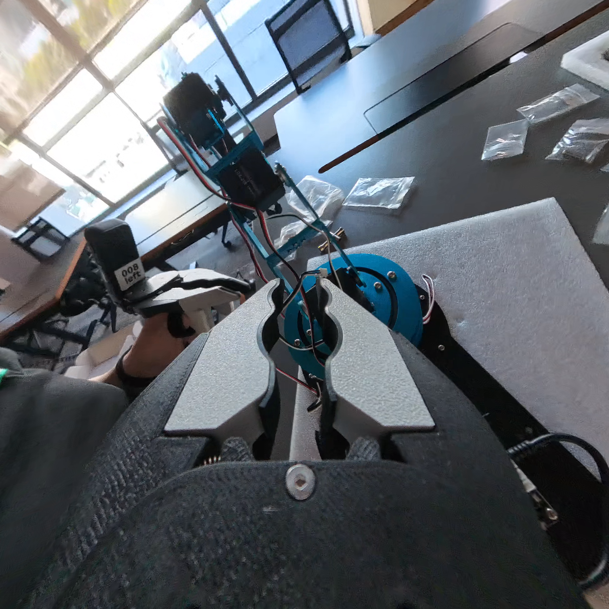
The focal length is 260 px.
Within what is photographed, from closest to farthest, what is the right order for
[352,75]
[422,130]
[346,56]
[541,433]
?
[541,433] < [422,130] < [352,75] < [346,56]

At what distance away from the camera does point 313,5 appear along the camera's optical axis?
167.4cm

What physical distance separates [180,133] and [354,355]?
0.802ft

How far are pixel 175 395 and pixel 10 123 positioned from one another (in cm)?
450.8

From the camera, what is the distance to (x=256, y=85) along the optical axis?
2.83 m

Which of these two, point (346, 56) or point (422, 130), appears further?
point (346, 56)

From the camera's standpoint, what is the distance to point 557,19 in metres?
0.38

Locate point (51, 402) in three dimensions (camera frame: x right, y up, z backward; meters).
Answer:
(-0.258, -0.100, -0.261)

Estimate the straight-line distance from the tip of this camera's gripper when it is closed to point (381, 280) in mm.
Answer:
95

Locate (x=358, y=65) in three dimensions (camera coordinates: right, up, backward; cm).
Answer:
(31.5, 139.6, -149.0)

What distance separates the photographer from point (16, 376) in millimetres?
259

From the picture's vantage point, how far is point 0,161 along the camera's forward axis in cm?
292.6

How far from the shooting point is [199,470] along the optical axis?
52 millimetres

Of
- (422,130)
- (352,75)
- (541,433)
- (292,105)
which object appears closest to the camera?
(541,433)

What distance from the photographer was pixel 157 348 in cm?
32.1

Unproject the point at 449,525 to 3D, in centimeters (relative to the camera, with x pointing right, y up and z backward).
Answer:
(2.5, -3.9, -4.5)

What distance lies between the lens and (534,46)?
1.253 ft

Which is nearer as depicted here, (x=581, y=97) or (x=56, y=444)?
(x=56, y=444)

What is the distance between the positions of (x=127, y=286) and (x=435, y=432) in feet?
1.20

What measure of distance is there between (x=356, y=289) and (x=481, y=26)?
614mm

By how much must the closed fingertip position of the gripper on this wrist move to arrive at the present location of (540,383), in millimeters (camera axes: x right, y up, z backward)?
(186, -75, -47)

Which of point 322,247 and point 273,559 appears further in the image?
point 322,247

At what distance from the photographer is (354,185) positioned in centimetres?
41.6

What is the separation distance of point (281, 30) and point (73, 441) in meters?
2.43

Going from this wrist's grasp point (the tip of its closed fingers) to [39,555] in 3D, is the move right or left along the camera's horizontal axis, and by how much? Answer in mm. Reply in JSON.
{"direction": "left", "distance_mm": 196}

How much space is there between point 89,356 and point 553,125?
5.052ft

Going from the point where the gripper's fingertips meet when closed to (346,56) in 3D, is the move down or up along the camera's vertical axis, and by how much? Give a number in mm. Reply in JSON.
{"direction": "up", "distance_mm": 1769}
